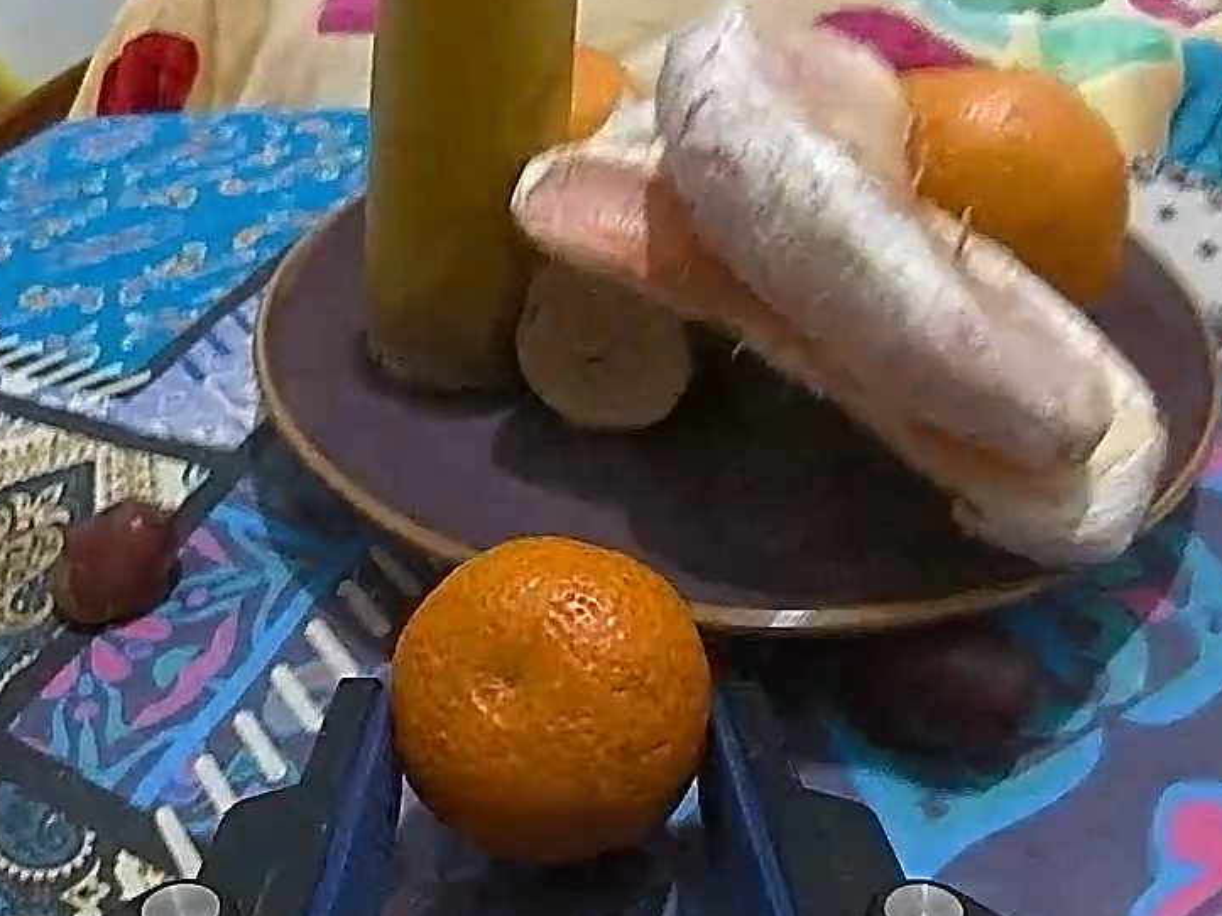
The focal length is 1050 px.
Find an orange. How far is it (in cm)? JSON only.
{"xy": [555, 671], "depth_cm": 10.5}
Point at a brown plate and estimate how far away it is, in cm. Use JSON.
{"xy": [781, 519], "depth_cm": 16.9}
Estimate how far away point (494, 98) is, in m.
0.17
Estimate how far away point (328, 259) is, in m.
0.23
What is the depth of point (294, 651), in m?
0.16
